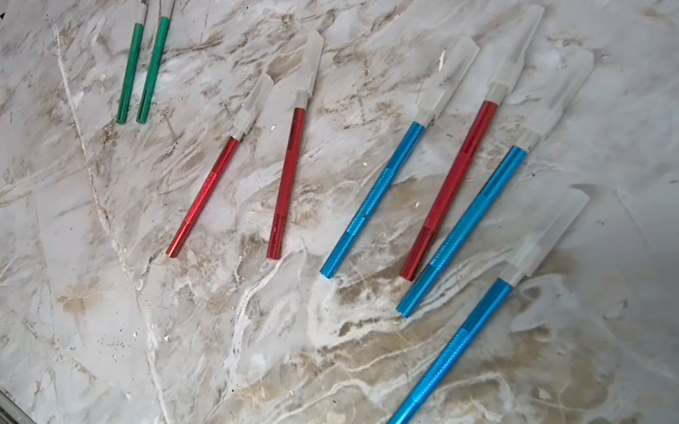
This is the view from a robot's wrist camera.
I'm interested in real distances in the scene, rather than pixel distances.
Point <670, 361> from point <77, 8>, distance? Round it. It's about 57cm.
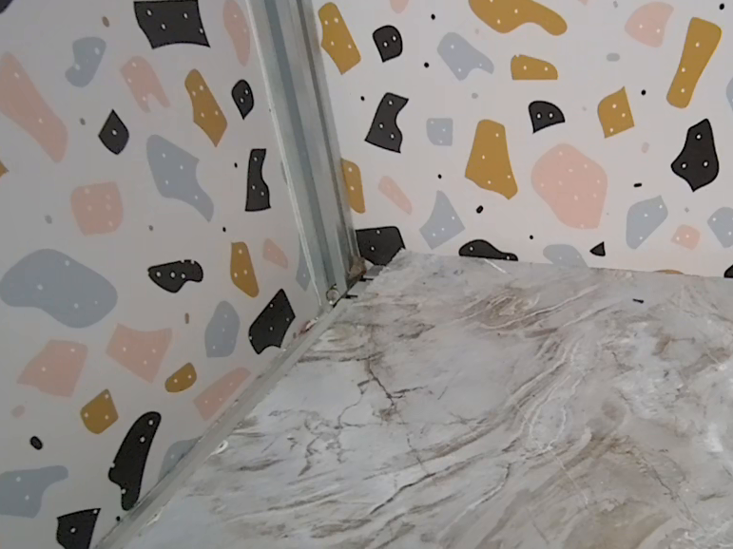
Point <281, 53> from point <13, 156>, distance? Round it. It's about 20cm.
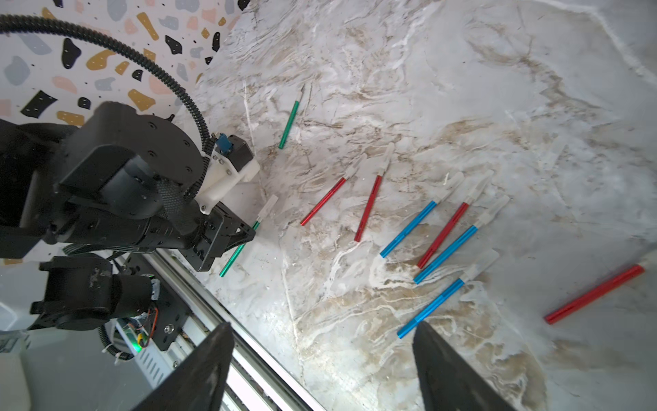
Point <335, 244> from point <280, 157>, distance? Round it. It's about 18cm.
